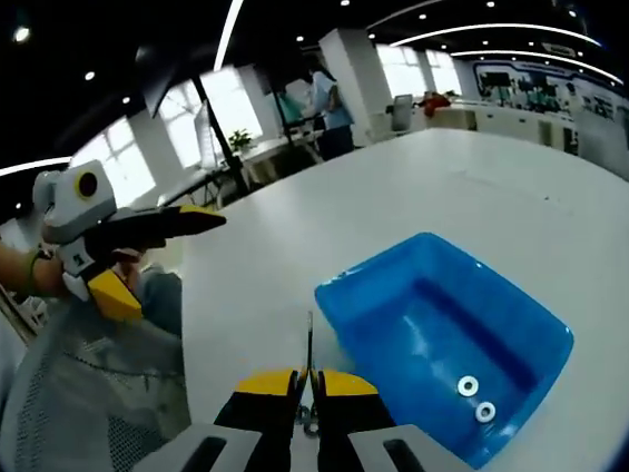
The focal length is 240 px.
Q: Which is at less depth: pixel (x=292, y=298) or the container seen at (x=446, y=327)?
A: That's the container seen at (x=446, y=327).
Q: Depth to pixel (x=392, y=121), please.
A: 1942mm.
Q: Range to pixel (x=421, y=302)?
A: Its depth is about 195mm.
